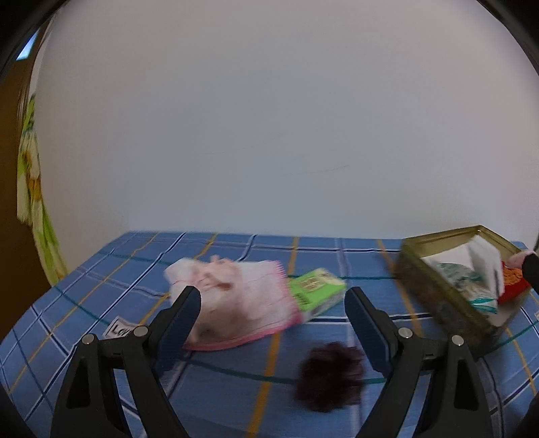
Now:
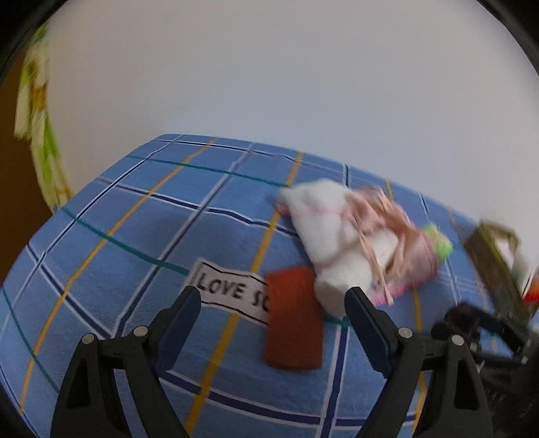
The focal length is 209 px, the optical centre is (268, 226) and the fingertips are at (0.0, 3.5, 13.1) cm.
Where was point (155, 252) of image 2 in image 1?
[98, 314]
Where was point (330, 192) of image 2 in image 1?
[180, 266]
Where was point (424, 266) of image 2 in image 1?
[278, 313]
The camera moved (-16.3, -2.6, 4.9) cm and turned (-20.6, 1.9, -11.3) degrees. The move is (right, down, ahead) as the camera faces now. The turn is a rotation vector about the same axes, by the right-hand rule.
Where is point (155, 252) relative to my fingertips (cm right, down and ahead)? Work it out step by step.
Match in image 1: (98, 314)
Lens distortion: too large to triangulate
Estimated depth ≈ 17.3 cm
Right of the camera ≈ -10.5 cm
Down from the camera ≈ 2.4 cm
From the fingertips = (right, down, depth) - fingertips = (-10.5, 2.4, 17.3) - (0.0, 3.5, 13.1) = (-10.5, -1.1, 4.2) cm
If I closed now, would that point be between the fingertips? no
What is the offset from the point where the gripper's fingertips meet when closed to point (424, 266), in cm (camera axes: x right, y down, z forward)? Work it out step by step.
Match in image 1: (278, 313)
Lens distortion: too large to triangulate
Estimated depth ≈ 16.3 cm
Right of the camera ≈ 15.5 cm
Down from the camera ≈ 3.9 cm
From the fingertips = (right, down, depth) - fingertips = (15.5, 3.9, 16.3) - (0.0, 3.5, 13.1) = (15.5, 0.4, 3.2) cm
If I closed now, would that point be between the fingertips? no
